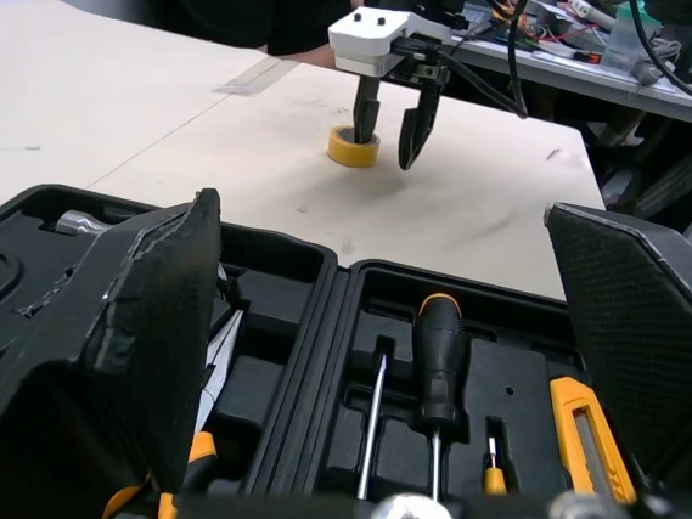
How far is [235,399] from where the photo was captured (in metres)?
0.191

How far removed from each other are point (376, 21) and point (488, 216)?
0.187m

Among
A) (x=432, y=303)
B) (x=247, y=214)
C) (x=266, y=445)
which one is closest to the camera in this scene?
(x=266, y=445)

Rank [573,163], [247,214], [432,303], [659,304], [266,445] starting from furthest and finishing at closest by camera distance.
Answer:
[573,163] → [247,214] → [432,303] → [266,445] → [659,304]

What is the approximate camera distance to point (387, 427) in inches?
7.81

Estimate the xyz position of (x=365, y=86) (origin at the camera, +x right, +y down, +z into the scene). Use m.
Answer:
(0.017, -0.150, 0.412)

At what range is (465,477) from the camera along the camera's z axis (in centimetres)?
18.5

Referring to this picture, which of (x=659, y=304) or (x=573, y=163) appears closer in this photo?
(x=659, y=304)

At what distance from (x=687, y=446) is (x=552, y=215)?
4.9 centimetres

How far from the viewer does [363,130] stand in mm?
446

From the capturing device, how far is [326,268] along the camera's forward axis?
0.844 ft

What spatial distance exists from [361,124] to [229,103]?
7.36 inches

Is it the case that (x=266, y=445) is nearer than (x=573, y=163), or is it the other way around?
(x=266, y=445)

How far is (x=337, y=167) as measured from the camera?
18.09 inches

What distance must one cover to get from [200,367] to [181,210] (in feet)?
0.090

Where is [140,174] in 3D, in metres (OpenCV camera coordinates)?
(-0.170, -0.071, 0.397)

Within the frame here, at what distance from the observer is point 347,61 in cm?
34.7

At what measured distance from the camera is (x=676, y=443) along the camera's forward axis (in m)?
0.062

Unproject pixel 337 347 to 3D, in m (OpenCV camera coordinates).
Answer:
(-0.004, 0.040, 0.219)

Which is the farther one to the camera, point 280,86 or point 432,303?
point 280,86

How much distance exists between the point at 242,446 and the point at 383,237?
8.39 inches

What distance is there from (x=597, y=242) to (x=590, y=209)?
0.012 m

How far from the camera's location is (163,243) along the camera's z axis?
0.069 m
